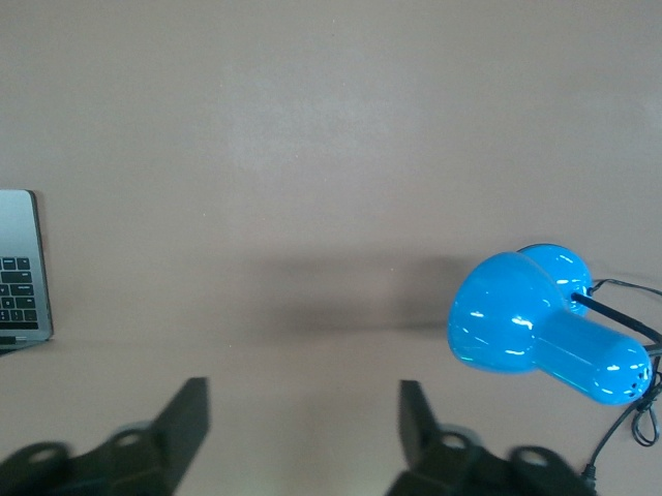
### How far laterally do the gripper fingers have to travel to be aligned with the lamp at (538,330)? Report lengths in cm. A rough figure will do.
18 right

### If the end effector travels 6.5 cm straight along where it's pointed, does it stop short of the lamp at (538,330)?
yes

